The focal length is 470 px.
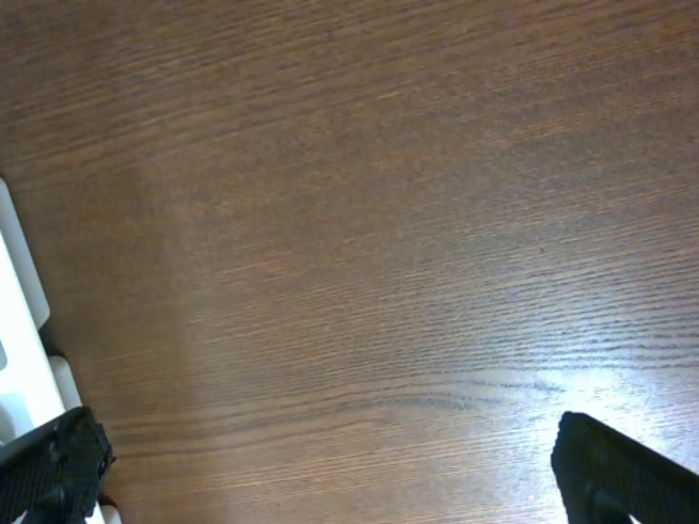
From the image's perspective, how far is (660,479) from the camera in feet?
0.225

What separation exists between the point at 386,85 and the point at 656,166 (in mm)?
132

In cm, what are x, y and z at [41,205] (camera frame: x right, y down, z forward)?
(-16.1, -2.9, 23.8)

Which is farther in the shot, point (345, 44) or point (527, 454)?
point (527, 454)

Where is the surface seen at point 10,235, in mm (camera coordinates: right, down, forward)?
(-174, -14, 232)

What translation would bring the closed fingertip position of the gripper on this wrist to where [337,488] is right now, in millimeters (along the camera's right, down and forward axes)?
(-3, 100, 185)

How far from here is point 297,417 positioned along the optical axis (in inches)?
10.52

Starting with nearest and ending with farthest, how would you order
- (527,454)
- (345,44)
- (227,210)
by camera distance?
(345,44) → (227,210) → (527,454)

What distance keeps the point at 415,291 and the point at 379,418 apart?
77mm

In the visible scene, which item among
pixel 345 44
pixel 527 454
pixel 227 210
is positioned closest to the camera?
pixel 345 44

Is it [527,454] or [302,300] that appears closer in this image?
[302,300]

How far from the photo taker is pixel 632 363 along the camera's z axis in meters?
0.253

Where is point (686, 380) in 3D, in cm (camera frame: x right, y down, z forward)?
(17.7, 6.2, 25.5)

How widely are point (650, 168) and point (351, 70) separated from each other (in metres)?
0.147

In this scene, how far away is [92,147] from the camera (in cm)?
22.9

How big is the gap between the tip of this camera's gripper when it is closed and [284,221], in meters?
0.155

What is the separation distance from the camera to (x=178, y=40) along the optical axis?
21.5 cm

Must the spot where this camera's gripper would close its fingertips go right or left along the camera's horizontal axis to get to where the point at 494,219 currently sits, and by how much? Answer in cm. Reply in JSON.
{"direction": "right", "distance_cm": 7.5}

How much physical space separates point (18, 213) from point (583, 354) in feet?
1.005

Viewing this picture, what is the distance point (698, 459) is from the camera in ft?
0.877

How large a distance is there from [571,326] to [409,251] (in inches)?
3.66

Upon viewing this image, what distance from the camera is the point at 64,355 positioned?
26.2cm

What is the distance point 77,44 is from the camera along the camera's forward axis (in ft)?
0.710

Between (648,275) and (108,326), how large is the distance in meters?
0.284

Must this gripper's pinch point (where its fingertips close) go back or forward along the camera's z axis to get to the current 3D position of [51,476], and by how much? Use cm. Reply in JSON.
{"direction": "back", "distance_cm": 2.0}

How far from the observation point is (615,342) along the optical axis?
25.0 cm
